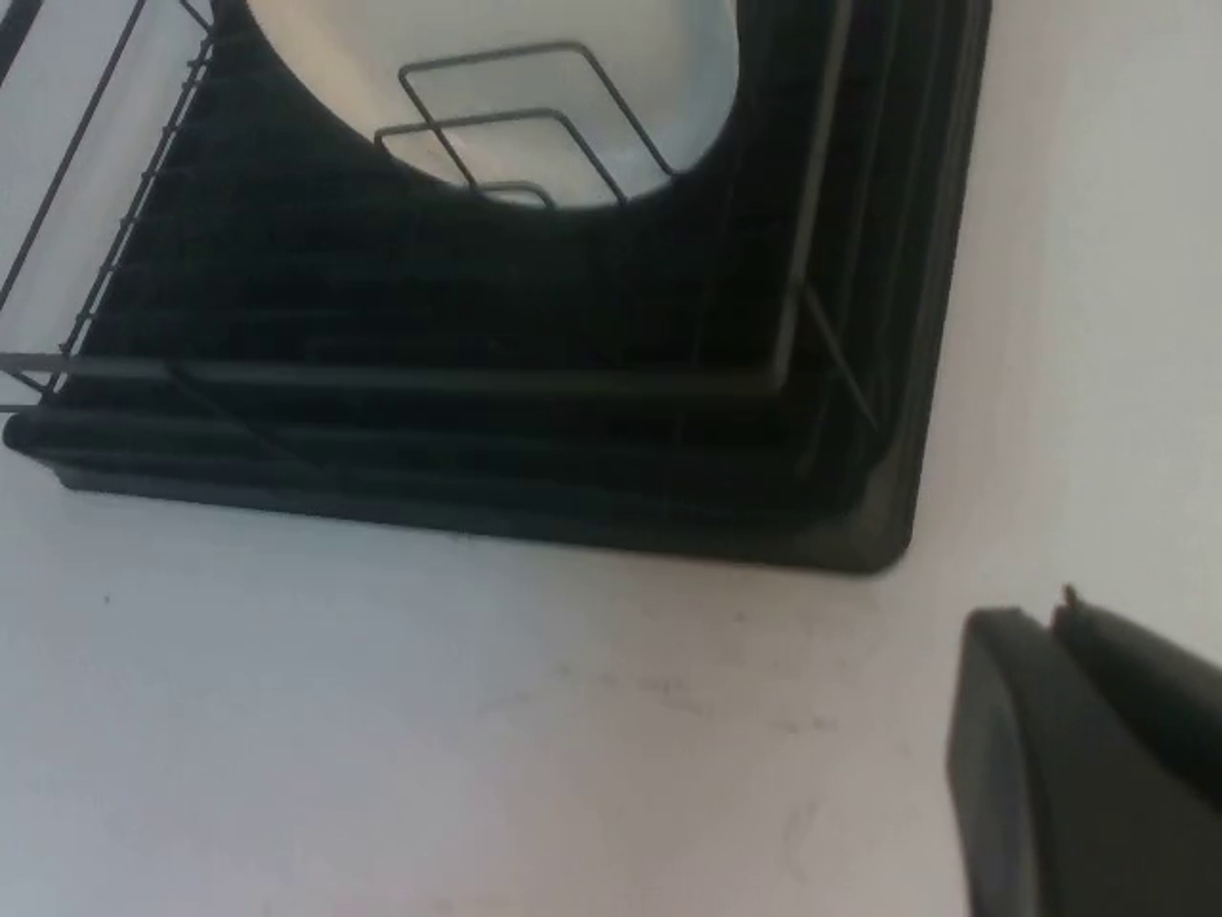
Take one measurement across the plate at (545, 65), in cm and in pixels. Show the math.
True size ≈ 16.5 cm
Edge pixels: (325, 104), (732, 104)
Size in the image = 732 - 325 = 407 px
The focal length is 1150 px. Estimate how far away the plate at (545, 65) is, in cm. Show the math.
Distance from the camera = focal length · true size / size in the image = 1150 · 16.5 / 407 = 46.6 cm
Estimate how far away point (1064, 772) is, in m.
0.08
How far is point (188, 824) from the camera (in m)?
0.47
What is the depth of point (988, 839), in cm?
10.6
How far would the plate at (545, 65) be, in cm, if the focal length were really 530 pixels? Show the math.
Distance from the camera = focal length · true size / size in the image = 530 · 16.5 / 407 = 21.5 cm
